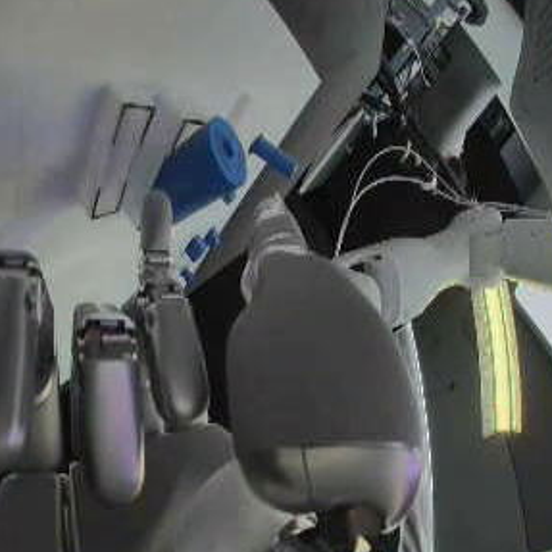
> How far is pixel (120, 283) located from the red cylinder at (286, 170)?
I can't see the red cylinder here.
> Point to the thicker blue cylinder, then give the depth in cm.
(208, 164), 11.5 centimeters
